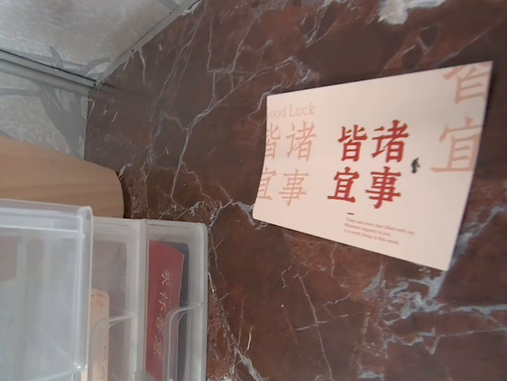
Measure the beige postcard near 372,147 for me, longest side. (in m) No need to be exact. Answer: 0.14 m
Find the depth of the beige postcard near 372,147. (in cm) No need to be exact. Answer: 19 cm
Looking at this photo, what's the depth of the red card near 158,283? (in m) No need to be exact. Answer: 0.30 m
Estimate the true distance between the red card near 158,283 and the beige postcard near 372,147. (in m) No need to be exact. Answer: 0.21 m
